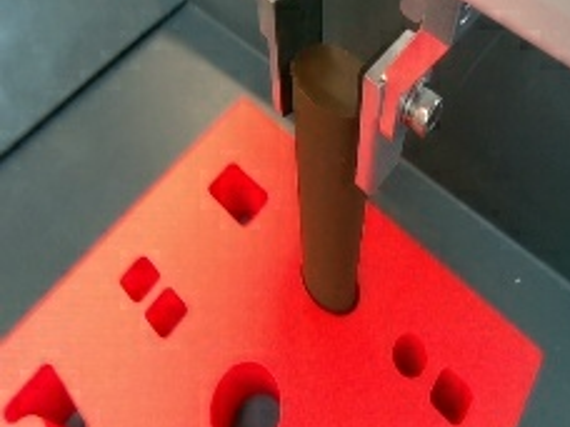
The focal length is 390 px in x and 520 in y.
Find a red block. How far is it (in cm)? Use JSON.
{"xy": [408, 405], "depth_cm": 19.8}
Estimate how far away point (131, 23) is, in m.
0.384
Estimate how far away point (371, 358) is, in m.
0.209
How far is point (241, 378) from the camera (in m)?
0.220
